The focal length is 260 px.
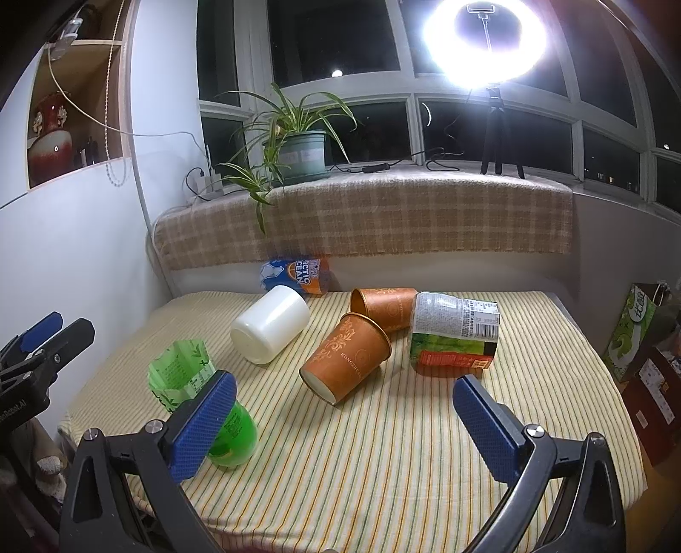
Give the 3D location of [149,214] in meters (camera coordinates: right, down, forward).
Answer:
(-0.498, -0.208, 0.518)

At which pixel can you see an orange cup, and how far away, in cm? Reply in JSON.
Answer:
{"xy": [346, 358], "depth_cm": 25.5}

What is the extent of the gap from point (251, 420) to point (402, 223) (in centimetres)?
37.3

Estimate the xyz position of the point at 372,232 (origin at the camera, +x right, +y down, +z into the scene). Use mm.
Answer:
(54, -109, 446)

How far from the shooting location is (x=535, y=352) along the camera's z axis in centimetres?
27.6

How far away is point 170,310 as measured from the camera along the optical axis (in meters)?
0.501

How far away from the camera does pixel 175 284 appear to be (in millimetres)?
599

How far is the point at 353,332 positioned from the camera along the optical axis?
0.897 ft

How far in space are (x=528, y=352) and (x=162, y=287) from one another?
0.807 m

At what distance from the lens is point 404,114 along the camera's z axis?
94.3cm

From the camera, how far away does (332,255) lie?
0.484m

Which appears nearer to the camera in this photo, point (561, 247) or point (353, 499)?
point (353, 499)

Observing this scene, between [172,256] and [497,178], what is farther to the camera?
[172,256]

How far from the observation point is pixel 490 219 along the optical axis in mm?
390

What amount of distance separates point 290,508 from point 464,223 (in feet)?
1.530

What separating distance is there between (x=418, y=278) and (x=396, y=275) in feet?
0.136

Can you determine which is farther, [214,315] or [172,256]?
[172,256]

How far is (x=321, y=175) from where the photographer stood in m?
0.545
